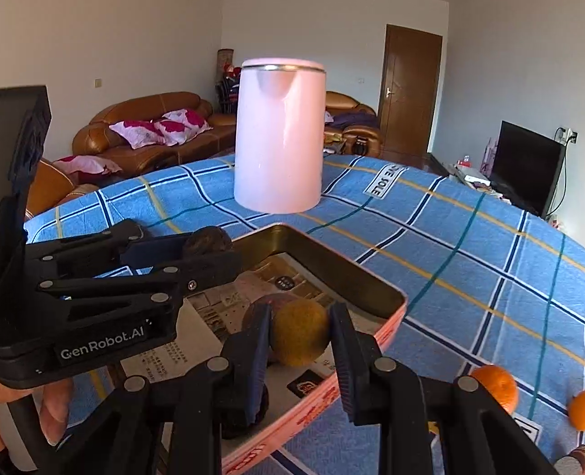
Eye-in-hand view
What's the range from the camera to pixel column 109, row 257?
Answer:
about 0.15m
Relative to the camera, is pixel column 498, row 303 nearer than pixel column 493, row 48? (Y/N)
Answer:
Y
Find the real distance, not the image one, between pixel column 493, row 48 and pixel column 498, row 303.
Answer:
about 2.94m
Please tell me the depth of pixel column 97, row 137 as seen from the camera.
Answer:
about 1.79m
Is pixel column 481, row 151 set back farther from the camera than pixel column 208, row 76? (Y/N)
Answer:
N
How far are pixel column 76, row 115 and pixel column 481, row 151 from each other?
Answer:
about 3.87m
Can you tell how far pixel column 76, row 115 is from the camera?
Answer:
about 1.79m
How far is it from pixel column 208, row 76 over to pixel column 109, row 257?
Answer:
about 4.41m
